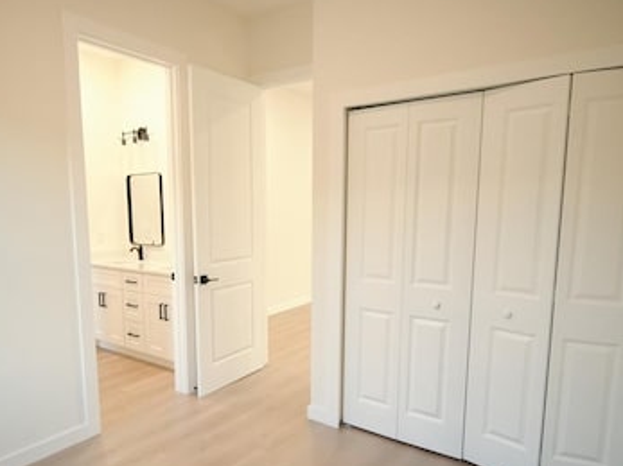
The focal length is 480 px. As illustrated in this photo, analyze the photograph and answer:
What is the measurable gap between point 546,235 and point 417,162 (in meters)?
0.71

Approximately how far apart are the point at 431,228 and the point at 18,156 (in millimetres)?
2112

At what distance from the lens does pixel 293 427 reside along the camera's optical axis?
2.89 m

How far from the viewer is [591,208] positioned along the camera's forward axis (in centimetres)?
217

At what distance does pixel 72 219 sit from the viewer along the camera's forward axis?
2.57 m

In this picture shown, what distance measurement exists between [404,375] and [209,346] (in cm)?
145

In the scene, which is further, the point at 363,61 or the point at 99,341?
the point at 99,341

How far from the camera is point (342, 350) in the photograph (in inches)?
114

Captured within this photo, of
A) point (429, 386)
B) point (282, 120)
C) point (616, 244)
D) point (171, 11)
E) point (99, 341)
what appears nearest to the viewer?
point (616, 244)

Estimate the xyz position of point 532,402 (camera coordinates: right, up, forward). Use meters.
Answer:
(1.02, -0.81, 2.30)

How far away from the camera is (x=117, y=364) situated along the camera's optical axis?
398 centimetres

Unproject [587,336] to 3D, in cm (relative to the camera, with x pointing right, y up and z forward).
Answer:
(118, -46, 218)

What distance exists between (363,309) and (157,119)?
291 centimetres

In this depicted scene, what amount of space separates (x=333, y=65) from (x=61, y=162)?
1.57 metres

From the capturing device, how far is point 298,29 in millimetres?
3620

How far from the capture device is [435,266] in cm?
256

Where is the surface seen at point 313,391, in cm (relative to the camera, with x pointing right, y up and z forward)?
(0, -102, 300)

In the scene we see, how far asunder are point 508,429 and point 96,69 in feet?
15.1

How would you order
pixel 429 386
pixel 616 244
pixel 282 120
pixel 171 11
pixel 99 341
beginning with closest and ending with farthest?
pixel 616 244 < pixel 429 386 < pixel 171 11 < pixel 99 341 < pixel 282 120

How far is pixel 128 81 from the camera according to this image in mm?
4767

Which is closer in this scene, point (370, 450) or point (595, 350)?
point (595, 350)

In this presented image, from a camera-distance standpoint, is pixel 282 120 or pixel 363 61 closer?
pixel 363 61

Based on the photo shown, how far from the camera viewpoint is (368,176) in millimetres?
2749
